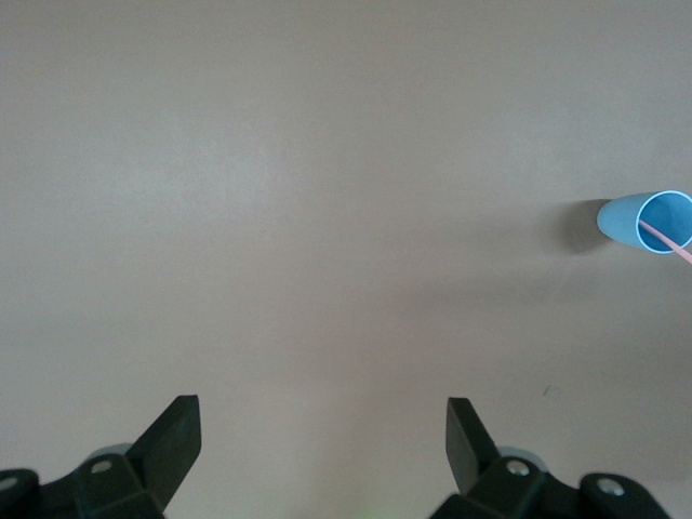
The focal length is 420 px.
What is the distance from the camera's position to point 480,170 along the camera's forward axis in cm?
59.4

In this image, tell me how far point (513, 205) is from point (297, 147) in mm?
318

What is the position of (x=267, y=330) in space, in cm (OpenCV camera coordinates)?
(-12.3, 9.9, 62.9)

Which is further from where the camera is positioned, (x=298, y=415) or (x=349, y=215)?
(x=298, y=415)

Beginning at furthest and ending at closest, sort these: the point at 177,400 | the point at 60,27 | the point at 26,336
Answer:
the point at 26,336
the point at 60,27
the point at 177,400

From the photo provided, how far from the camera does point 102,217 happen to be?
60.1 cm

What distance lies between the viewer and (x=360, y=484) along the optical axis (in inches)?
26.38

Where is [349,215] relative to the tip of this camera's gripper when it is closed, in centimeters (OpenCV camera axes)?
(1.1, -13.2, 43.9)

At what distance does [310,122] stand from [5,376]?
60.3cm

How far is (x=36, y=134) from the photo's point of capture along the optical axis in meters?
0.58

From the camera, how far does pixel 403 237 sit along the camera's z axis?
0.61 meters

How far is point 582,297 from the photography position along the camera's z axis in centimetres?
62.3

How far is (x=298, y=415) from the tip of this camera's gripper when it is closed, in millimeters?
521

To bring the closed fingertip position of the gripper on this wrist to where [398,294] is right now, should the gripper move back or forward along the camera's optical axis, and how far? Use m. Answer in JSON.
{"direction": "forward", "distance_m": 0.457}

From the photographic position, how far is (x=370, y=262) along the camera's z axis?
2.013 feet

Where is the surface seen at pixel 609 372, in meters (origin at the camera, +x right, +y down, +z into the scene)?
(0.401, 0.167, 0.641)

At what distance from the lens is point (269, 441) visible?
65.7 cm

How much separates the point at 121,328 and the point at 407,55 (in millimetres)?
571

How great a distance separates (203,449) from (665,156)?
2.679 feet

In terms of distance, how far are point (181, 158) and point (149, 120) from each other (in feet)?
0.22

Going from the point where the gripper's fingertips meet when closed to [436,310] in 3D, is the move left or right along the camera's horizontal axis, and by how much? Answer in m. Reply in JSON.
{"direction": "right", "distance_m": 0.140}

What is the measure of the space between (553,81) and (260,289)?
50.6 centimetres

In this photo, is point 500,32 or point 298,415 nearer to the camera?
point 500,32

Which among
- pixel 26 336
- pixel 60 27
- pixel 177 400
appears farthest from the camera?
pixel 26 336

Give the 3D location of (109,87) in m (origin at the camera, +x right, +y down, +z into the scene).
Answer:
(-0.331, -0.245, 0.574)

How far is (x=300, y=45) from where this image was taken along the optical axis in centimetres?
56.7
